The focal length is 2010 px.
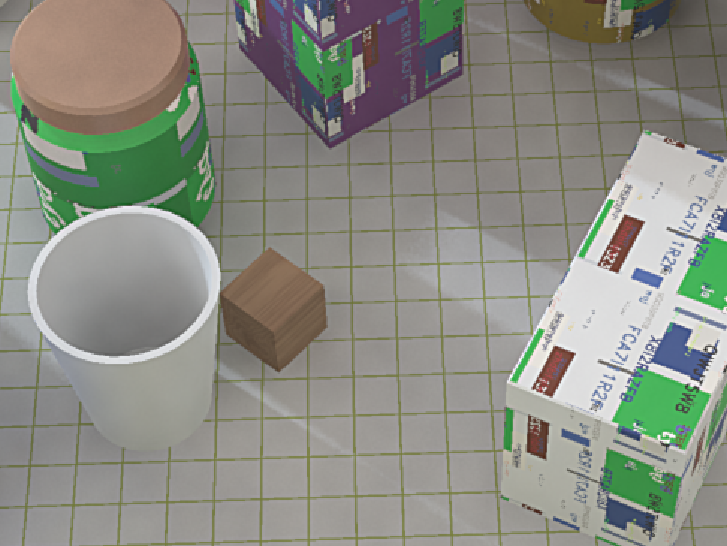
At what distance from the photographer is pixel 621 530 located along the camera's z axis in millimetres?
724

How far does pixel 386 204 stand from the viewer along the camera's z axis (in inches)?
32.76

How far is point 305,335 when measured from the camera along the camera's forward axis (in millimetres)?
786

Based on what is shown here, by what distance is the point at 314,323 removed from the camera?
0.786m

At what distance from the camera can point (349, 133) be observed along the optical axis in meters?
0.850

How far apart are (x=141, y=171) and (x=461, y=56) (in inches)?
6.49

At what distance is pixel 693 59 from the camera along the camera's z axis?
87.3 cm

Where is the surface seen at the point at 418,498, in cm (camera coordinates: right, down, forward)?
(2.0, 8.5, 75.0)

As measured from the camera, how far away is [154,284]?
0.763 metres

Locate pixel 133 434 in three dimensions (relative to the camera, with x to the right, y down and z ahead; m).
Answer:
(-0.086, 0.061, 0.752)

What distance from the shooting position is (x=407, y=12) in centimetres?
81.6

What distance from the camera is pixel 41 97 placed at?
747mm

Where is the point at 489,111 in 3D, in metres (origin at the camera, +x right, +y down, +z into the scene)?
(0.054, -0.069, 0.859)
